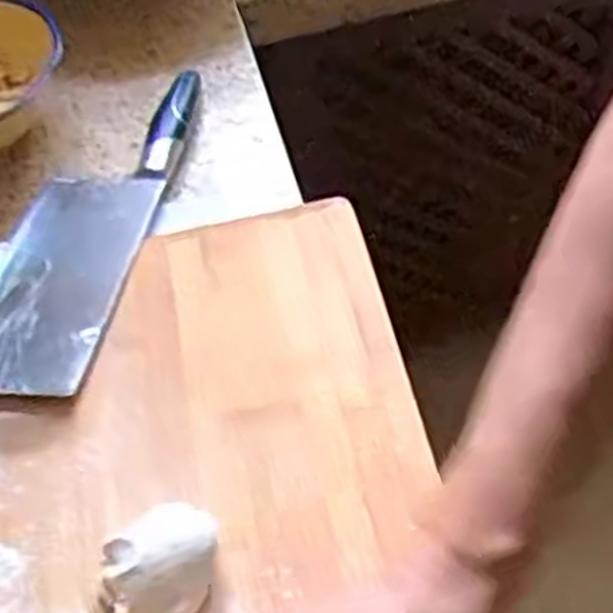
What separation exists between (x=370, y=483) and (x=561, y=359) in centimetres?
20.3

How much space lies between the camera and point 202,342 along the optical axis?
58.8cm

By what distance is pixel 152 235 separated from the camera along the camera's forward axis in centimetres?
64.5

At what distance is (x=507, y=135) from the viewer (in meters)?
0.952

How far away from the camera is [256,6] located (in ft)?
2.686

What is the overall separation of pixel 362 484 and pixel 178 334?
0.502ft

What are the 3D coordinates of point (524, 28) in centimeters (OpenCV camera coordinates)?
(21.5, -27.3, 89.9)

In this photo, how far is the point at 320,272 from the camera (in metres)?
0.618

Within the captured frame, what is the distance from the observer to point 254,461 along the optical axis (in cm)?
53.4

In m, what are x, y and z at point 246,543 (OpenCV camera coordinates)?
(-0.031, 0.125, 0.510)

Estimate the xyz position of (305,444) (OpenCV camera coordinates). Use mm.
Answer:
(0, 78, 541)

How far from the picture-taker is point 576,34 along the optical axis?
0.908 metres

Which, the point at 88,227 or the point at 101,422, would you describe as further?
the point at 88,227

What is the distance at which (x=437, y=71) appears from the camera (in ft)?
2.995

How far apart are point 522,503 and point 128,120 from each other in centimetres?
51.5

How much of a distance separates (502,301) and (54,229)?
0.511 meters

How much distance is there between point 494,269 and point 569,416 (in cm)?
66.0

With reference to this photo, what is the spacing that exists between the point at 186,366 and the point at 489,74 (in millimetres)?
504

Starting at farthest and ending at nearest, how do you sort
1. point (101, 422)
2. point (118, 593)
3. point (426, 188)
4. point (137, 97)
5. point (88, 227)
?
point (426, 188) → point (137, 97) → point (88, 227) → point (101, 422) → point (118, 593)

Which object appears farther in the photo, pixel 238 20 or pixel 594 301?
pixel 238 20

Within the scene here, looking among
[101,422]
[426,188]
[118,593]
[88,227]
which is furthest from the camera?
[426,188]

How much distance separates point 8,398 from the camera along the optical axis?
1.889 ft

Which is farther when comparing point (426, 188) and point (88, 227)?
point (426, 188)
